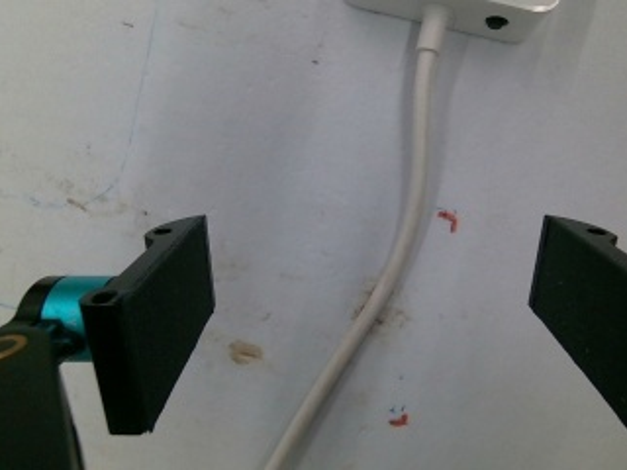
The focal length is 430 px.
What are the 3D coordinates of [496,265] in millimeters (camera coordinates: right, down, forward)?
(82, 14, 187)

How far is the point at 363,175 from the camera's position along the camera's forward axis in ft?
0.624

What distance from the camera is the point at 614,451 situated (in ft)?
0.610

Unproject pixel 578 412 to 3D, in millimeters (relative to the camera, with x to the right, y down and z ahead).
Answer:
(121, 81, 186)

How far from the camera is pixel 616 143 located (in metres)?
0.179

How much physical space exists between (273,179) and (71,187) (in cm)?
9.5

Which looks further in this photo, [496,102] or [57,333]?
[496,102]

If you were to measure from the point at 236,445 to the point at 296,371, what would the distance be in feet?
0.153

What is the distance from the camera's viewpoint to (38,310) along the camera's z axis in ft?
0.259

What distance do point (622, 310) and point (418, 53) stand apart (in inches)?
5.29

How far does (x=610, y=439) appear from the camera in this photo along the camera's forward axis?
18.6 cm

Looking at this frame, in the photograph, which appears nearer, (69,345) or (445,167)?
(69,345)

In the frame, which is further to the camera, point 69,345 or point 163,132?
point 163,132

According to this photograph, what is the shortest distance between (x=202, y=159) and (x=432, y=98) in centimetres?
10.5

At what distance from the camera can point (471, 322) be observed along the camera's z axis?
7.43 inches

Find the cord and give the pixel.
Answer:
(410, 226)

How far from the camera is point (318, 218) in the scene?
0.633ft

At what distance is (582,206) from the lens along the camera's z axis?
0.182 meters
